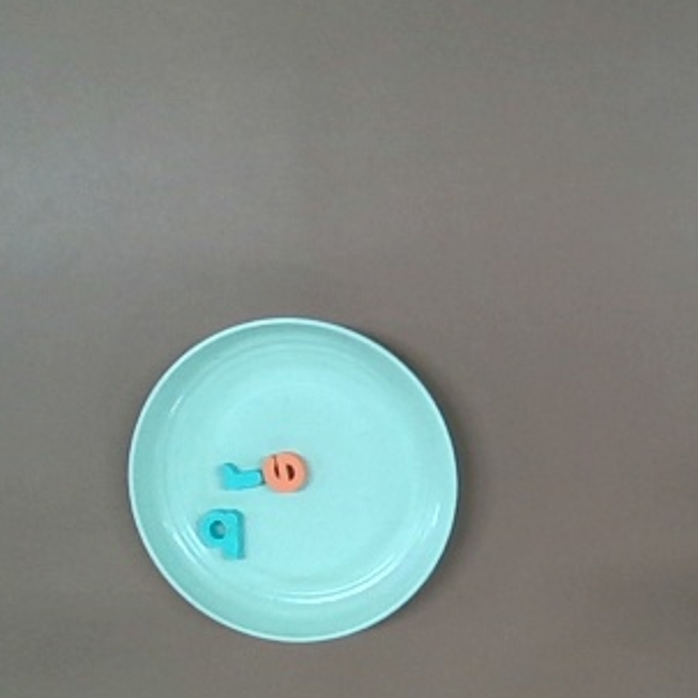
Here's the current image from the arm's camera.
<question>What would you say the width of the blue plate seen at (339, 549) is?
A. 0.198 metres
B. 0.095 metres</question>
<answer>A</answer>
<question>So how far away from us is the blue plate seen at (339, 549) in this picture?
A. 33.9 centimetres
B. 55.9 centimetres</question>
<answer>B</answer>
